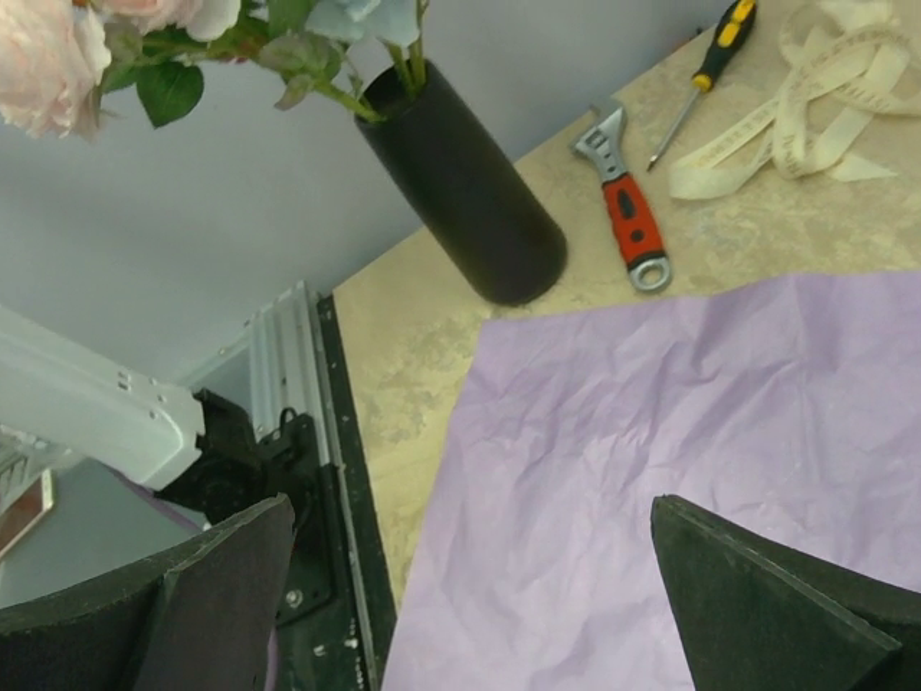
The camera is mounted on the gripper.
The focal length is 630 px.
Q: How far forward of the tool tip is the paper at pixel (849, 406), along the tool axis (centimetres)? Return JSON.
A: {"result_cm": 17.7}
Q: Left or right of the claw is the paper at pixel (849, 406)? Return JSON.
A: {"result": "right"}
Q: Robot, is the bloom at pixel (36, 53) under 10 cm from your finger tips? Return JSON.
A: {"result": false}
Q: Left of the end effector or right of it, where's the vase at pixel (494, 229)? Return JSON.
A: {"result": "right"}
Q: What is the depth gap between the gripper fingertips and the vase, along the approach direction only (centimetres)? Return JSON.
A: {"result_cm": 35.4}
